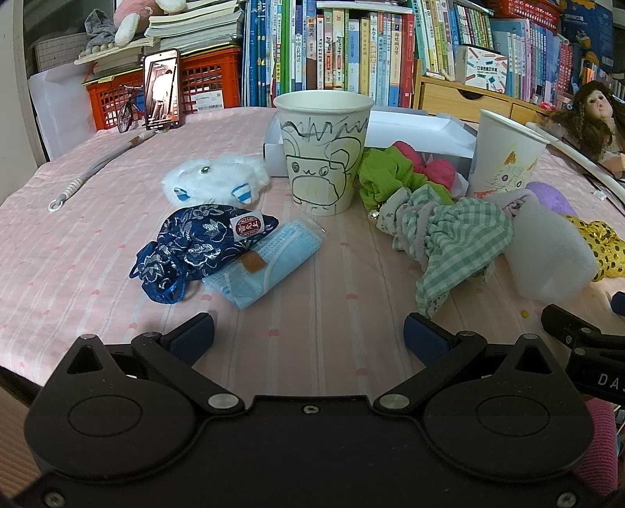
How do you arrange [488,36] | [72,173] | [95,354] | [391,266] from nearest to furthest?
[95,354] < [391,266] < [72,173] < [488,36]

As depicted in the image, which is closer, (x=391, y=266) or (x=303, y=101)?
(x=391, y=266)

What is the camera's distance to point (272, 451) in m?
0.045

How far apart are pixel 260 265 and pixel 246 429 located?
123 millimetres

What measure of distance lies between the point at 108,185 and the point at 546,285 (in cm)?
44.2

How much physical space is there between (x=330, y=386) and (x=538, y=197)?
0.269 meters

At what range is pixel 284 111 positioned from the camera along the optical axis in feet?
0.613

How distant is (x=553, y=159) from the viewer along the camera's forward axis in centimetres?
41.4

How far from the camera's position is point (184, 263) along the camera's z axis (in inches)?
6.12

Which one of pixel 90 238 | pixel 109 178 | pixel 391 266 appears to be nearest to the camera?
pixel 391 266

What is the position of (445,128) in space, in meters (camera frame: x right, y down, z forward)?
(0.237, -0.207, 0.443)

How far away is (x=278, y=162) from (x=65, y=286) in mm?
222

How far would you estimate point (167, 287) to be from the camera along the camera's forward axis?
0.144 metres

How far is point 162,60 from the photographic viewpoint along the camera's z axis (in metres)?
0.420

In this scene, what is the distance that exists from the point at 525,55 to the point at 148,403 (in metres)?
0.849

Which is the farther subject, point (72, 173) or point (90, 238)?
point (72, 173)

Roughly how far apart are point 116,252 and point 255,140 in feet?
0.820

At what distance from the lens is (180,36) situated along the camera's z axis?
0.423 m

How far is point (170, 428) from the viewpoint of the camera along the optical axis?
0.151 feet

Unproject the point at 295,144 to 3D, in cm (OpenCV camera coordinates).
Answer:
(-1.1, -7.3, 20.2)

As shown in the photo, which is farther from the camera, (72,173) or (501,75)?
(501,75)

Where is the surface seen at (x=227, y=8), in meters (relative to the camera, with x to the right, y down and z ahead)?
(-0.159, -0.450, 0.399)

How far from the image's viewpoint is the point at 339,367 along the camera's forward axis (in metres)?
0.134
